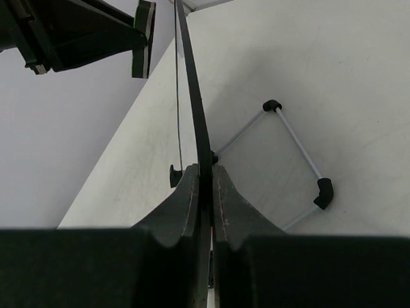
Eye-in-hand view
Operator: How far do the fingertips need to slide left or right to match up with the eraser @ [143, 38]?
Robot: 0.061m to the left.
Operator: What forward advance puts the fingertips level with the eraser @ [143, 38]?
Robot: Approx. 0.175m.
